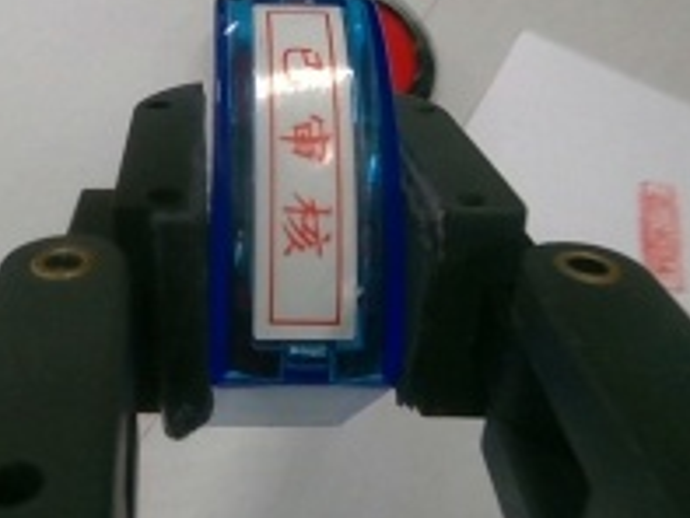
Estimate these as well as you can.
> From the camera, how far is the spot at pixel (103,43), in cm? Answer in JSON.
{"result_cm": 24.2}
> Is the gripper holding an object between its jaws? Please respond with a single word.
Yes
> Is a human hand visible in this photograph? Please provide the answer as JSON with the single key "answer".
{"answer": "no"}
> How far does the spot at pixel (502,467) lie from the point of view of this shot, in cm? Answer in JSON.
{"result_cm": 8.9}
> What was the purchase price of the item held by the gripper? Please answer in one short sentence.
The purchase price cannot be determined from the photograph.
